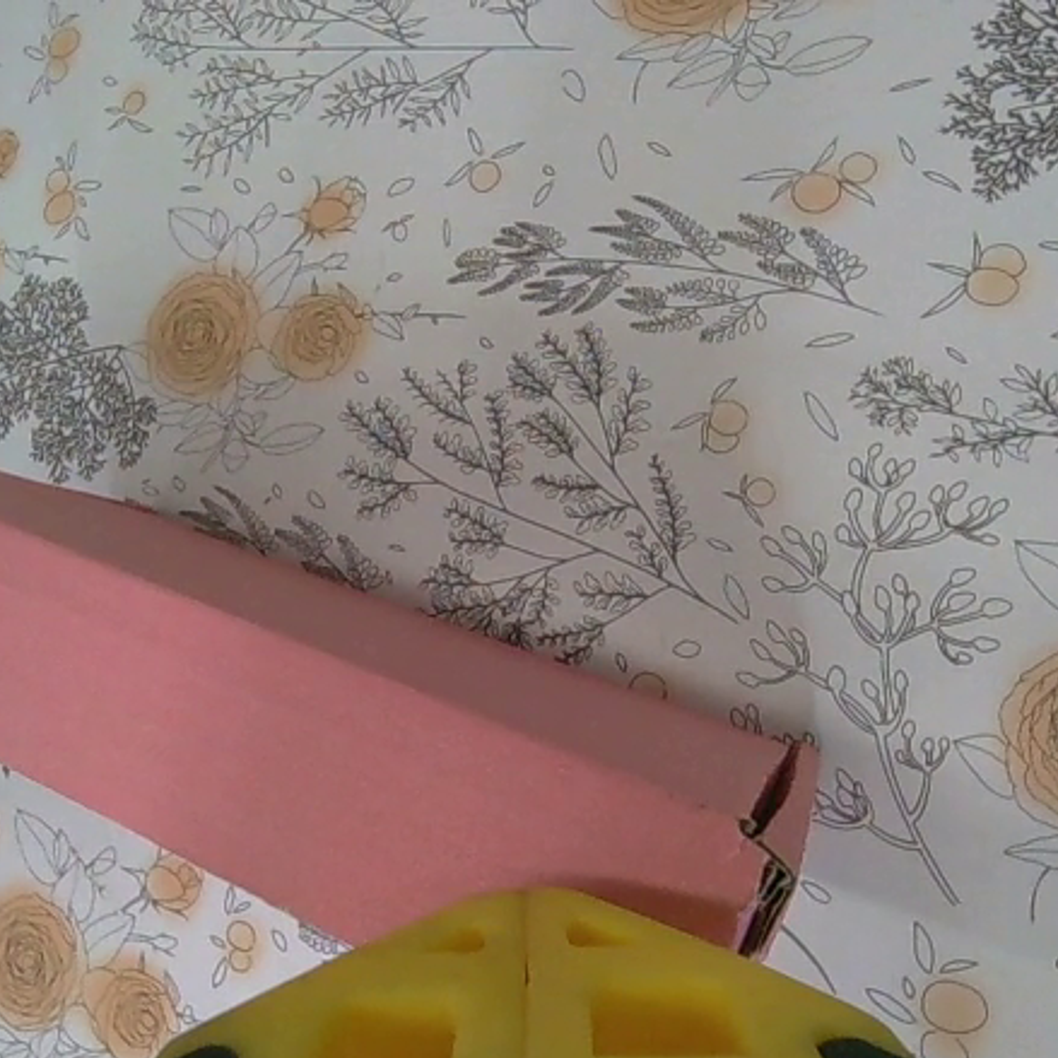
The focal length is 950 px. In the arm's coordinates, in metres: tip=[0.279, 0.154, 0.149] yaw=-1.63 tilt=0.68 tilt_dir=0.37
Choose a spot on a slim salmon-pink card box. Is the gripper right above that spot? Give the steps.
Slim salmon-pink card box: at (369, 765)
Where the gripper would land: (705, 821)
Error right in the picture ~ -0.017 m
Error up in the picture ~ 0.017 m
Picture right, in the arm's axes = (cos(yaw), sin(yaw)) = (cos(-1.63), sin(-1.63)) = (-0.059, -0.998)
Picture up, in the arm's axes = (-sin(yaw), cos(yaw)) = (0.998, -0.059)
Move = error right * picture right + error up * picture up = -0.017 * (-0.059, -0.998) + 0.017 * (0.998, -0.059) = (0.018, 0.016) m
Goal = tip + move = (0.279, 0.154) + (0.018, 0.016) = (0.297, 0.170) m
Length of the move = sqrt(0.018**2 + 0.016**2) = 0.024 m
Lined up (within 0.02 m)? 0.024 >= 0.02, so no
